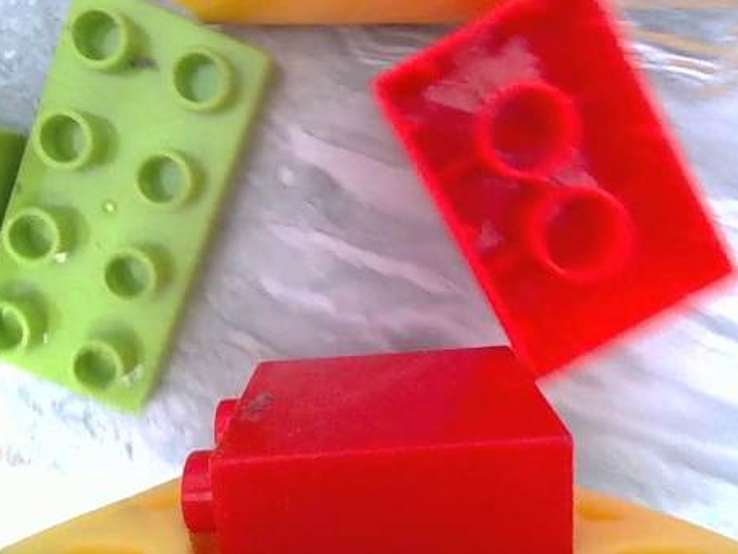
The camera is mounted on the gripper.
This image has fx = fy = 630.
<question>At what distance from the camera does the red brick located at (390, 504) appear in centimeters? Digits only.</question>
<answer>5.9</answer>
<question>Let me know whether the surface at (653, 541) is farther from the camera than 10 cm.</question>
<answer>no</answer>
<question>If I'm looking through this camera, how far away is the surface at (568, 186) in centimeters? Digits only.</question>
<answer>8.8</answer>
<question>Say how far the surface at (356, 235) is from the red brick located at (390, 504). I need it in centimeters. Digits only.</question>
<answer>5.8</answer>
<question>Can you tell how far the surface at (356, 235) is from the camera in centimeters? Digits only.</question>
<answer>10.9</answer>
